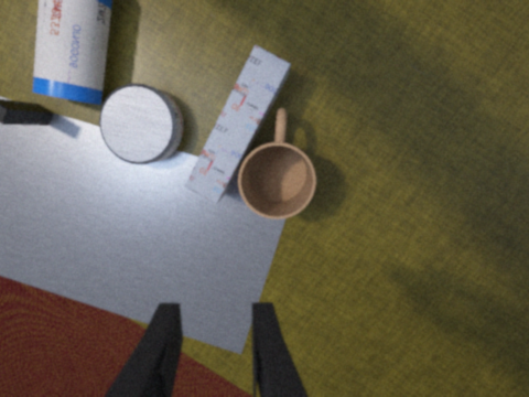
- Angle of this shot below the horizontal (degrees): 79
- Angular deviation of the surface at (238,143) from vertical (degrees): 90
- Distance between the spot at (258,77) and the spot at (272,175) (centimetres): 11.3
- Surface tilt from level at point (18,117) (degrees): 90
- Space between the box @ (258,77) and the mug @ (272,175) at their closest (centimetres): 0.5
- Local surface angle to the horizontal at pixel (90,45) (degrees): 61
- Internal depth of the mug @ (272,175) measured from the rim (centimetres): 7.0
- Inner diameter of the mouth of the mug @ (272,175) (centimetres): 6.7
